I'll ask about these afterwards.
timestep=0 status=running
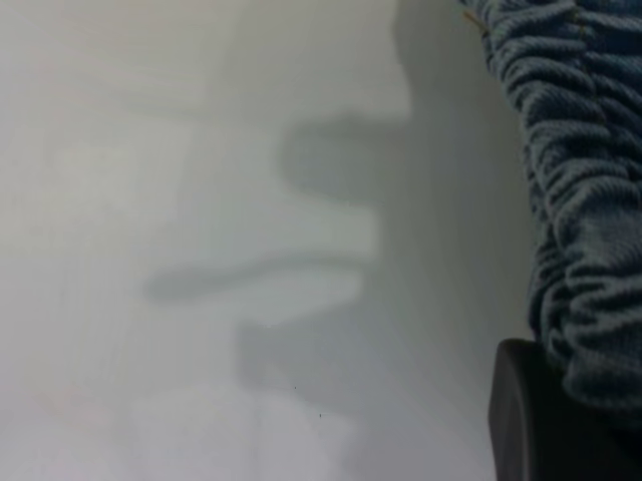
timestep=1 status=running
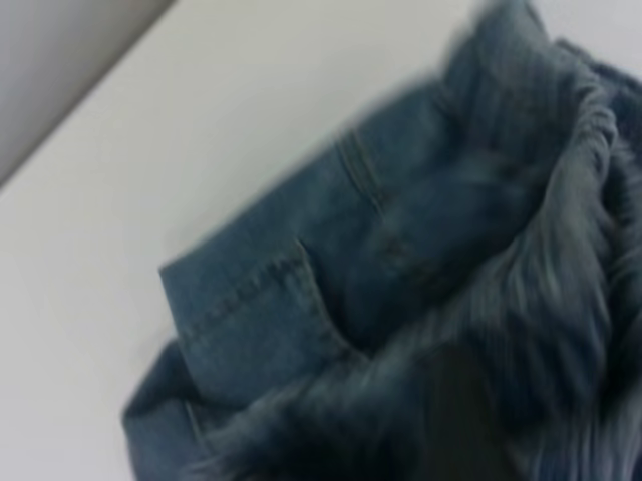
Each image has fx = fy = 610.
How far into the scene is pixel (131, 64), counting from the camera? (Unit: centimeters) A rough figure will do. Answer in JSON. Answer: {"answer_cm": 44}
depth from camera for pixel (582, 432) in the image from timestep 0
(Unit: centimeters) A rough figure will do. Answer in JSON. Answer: {"answer_cm": 9}
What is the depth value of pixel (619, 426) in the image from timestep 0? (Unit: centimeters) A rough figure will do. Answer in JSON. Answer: {"answer_cm": 10}
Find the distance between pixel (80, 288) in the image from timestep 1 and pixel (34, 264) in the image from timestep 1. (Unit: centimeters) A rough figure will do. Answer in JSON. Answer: {"answer_cm": 4}
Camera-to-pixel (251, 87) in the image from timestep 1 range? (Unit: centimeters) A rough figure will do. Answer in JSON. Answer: {"answer_cm": 41}
